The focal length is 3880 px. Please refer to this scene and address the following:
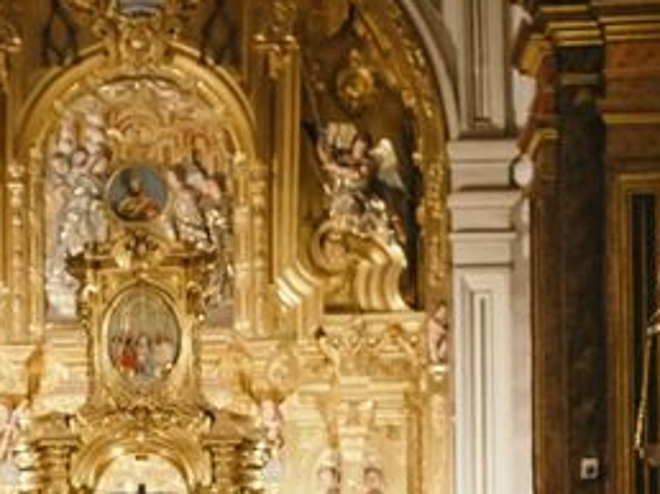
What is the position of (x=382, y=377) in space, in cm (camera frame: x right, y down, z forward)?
(32, 81, 2416)

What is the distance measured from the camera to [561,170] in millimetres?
17869

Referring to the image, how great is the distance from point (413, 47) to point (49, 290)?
2.73 m

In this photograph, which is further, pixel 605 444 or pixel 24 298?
pixel 24 298

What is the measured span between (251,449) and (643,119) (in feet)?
21.7

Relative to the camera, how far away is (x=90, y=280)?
23.7 meters

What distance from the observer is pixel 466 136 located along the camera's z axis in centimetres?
2384

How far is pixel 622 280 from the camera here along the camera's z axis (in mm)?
17484

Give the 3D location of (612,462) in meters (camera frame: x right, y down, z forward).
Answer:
(1.27, 0.96, 17.51)

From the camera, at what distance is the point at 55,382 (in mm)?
24153

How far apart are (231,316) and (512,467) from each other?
2102 millimetres

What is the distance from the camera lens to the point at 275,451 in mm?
24027

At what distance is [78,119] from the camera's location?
24.4 metres

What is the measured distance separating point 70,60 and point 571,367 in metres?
7.25

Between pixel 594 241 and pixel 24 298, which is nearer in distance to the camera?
pixel 594 241

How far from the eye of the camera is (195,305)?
23.7 meters

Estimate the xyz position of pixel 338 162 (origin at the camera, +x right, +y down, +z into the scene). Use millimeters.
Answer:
(56, -527, 24262)

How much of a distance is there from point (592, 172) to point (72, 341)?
696 cm

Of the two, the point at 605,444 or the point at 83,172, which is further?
the point at 83,172

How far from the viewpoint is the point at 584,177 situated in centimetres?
1780

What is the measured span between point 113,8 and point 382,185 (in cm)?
202
